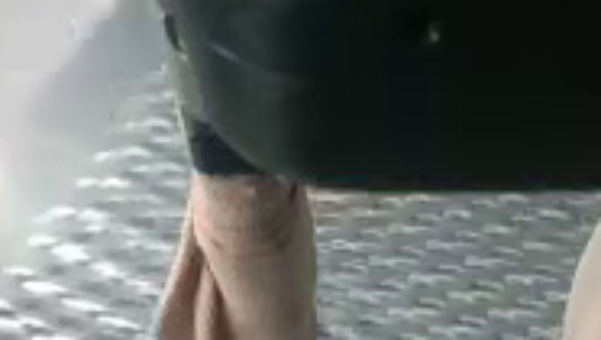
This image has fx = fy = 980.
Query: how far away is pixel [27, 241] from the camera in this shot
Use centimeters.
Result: roughly 48.1 centimeters
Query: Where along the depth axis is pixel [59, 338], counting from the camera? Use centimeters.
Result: roughly 44.8 centimeters
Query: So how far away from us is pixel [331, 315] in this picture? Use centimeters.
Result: roughly 43.8 centimeters
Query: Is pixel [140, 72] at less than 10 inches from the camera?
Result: nope
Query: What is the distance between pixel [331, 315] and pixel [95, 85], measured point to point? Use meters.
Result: roughly 0.187 meters
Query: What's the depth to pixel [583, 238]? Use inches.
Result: roughly 17.6 inches
